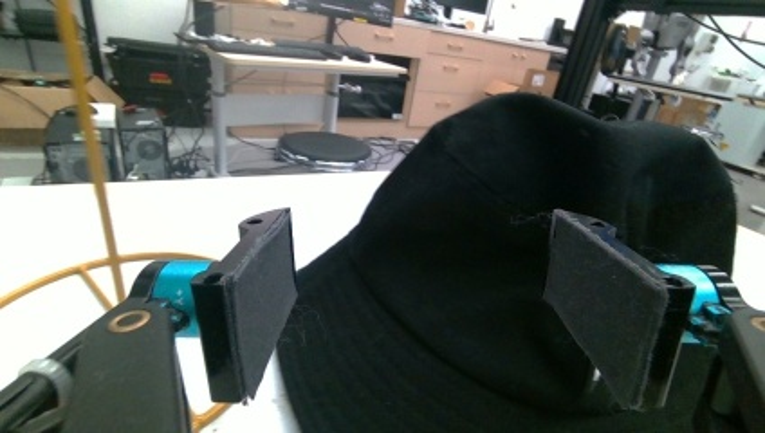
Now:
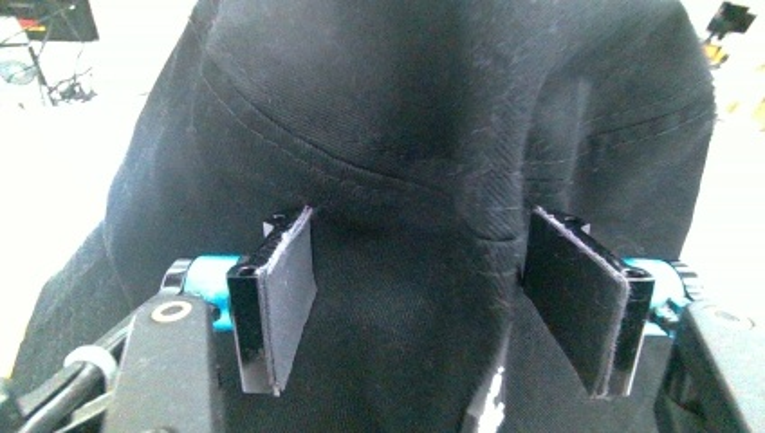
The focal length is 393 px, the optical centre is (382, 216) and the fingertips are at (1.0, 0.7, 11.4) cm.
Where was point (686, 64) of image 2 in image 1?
[711, 172]
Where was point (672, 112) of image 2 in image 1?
[705, 198]
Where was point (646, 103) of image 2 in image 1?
[688, 192]
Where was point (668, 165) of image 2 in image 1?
[707, 230]
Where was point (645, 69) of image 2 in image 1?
[685, 173]
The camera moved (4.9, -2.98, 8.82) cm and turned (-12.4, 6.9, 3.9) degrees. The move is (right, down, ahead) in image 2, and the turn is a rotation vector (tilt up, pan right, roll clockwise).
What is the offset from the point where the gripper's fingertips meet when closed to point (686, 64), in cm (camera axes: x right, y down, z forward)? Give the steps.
Same point in image 1: (711, 172)
Lens distortion: small
Without the rotation = (711, 172) rotated by (12.4, -6.9, -3.9) degrees = (646, 70)
Parallax in x = 646 - 686 = -40 px
Pixels from centre = 646 - 382 = 264 px
Depth = (focal length * move right - pixels from centre * move ahead) / parallax = (393 * 4.9 - 264 * 8.82) / (-40) = (1925.7 - 2328.48) / (-40) = -402.78 / (-40) = 10.1 cm
Right of the camera = (x - centre x) * depth / focal length = (686 - 382) * 10.1 / 393 = 7.8 cm
Down from the camera = (y - centre y) * depth / focal length = (64 - 216) * 10.1 / 393 = -3.9 cm
Offset = (right, down, depth) - fingertips = (7.8, -3.9, 10.1) - (1.0, 0.7, 11.4) = (6.8, -4.6, -1.3) cm
Between the fingers? no
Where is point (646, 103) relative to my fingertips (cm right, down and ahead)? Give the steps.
Same point in image 1: (688, 192)
Lens distortion: small, but the parallax is too slight for a reliable depth
Depth ≈ 11.0 cm
Right of the camera = (x - centre x) * depth / focal length = (646 - 382) * 11.0 / 393 = 7.4 cm
Down from the camera = (y - centre y) * depth / focal length = (103 - 216) * 11.0 / 393 = -3.2 cm
Offset = (right, down, depth) - fingertips = (7.4, -3.2, 11.0) - (1.0, 0.7, 11.4) = (6.4, -3.9, -0.4) cm
Between the fingers? no
